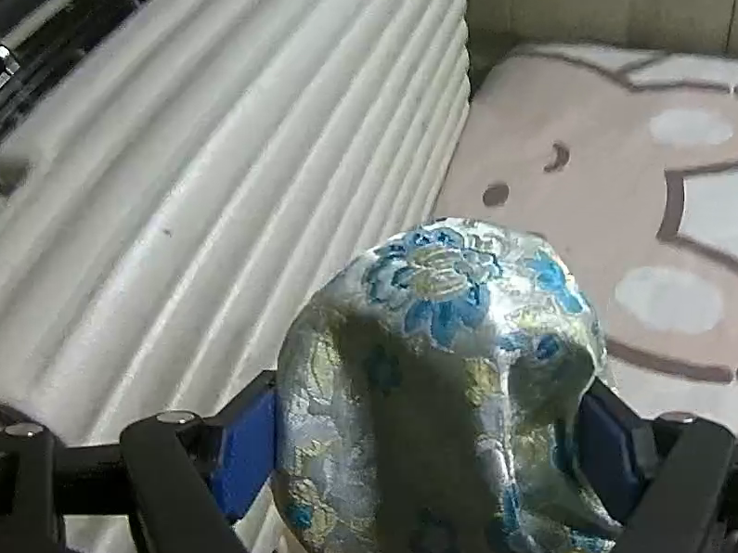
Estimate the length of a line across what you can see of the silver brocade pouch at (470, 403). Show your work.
Real size ≈ 5.9 cm
Endpoints: (280, 398), (577, 406)
Size in the image = √((577 - 280)² + (406 - 398)²) = 297 px
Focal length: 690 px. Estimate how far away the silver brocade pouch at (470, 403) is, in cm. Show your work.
Depth = focal length × real size / size in the image = 690 × 5.9 / 297 = 13.7 cm
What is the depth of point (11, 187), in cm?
19.1
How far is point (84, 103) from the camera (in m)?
0.220
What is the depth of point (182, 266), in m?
0.187
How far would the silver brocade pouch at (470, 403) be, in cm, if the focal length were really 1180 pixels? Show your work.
Depth = focal length × real size / size in the image = 1180 × 5.9 / 297 = 23.4 cm
